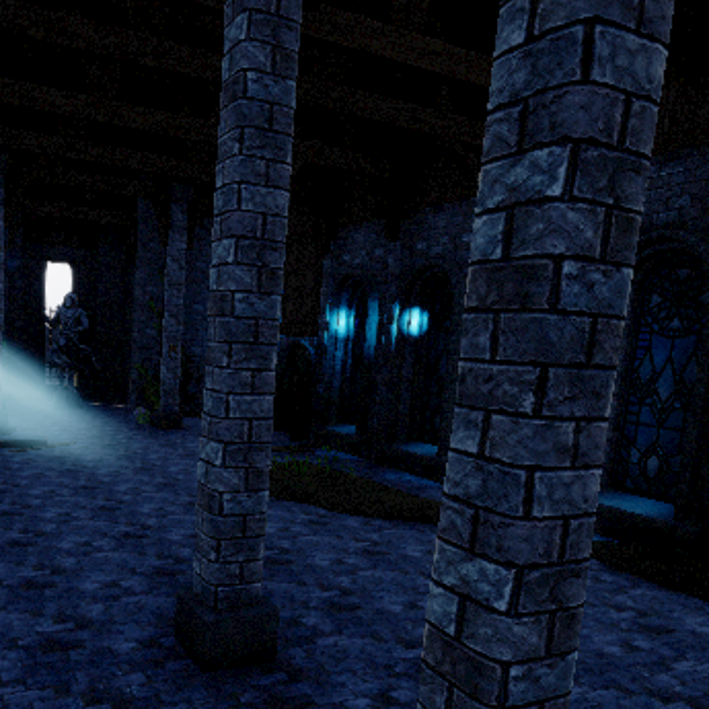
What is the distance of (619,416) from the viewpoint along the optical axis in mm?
11681

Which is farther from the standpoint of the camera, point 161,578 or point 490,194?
point 161,578

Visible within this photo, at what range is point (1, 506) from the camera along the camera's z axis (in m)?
9.25

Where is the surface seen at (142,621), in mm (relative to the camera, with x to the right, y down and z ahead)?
(-2057, 2609, 5911)

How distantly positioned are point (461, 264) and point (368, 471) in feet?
16.0

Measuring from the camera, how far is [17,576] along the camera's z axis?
663 centimetres

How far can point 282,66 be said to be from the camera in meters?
5.36

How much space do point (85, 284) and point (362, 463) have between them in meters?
14.8

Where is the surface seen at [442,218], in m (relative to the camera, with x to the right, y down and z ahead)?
(1.75, -2.79, 15.06)

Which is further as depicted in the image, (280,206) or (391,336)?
(391,336)

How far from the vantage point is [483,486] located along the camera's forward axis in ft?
9.33

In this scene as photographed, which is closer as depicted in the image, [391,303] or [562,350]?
[562,350]

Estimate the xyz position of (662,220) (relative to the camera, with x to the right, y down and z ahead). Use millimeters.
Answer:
(4446, -1875, 11050)

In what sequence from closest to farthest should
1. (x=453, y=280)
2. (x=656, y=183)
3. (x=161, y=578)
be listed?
(x=161, y=578)
(x=656, y=183)
(x=453, y=280)

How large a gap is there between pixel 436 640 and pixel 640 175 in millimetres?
2099

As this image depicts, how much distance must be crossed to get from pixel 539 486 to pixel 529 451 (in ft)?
0.49

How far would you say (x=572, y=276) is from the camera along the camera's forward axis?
2.73 metres

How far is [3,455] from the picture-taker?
43.0ft

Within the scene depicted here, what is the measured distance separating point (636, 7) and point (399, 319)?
1280 cm

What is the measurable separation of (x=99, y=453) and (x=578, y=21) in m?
13.9

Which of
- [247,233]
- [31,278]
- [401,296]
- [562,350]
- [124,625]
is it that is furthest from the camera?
[31,278]

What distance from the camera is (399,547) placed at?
9.36m

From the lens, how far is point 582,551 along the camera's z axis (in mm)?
2893
